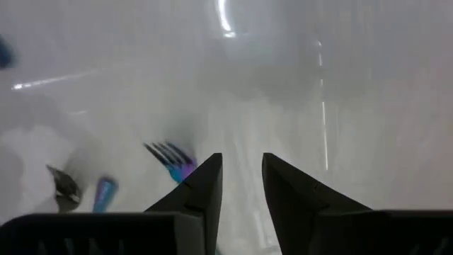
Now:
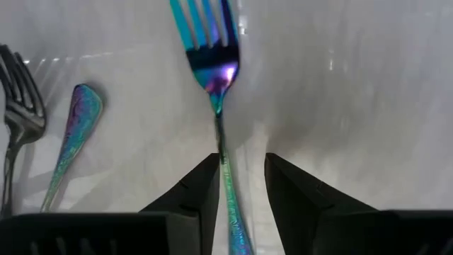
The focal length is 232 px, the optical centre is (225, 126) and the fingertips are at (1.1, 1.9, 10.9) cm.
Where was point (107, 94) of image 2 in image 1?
[118, 183]
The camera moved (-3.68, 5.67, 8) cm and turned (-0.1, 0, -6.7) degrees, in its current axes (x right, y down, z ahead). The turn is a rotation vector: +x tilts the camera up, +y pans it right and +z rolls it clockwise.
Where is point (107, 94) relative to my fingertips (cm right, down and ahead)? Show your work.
In image 1: (118, 183)
Lens distortion: small
With the camera's turn undone = (118, 183) rotated by (0.1, 0, 6.7) degrees = (112, 170)
Shift in y = 170 − 94 = 76 px
Pixels from centre = 170 − 126 = 44 px
Depth = (focal length × move down − pixels from centre × move ahead) ÷ shift = (232 × 5.67 − 44 × 8) ÷ 76 = (1315.44 − 352) ÷ 76 = 963.44 ÷ 76 = 12.7 cm
Right of the camera = (x − centre x) × depth ÷ focal length = (107 − 225) × 12.7 ÷ 232 = -6.5 cm
Down from the camera = (y − centre y) × depth ÷ focal length = (94 − 126) × 12.7 ÷ 232 = -1.8 cm
From the fingertips = (right, down, depth) − fingertips = (-6.5, -1.8, 12.7) − (1.1, 1.9, 10.9) = (-7.6, -3.7, 1.8) cm
Is that point where the fingertips would close? no
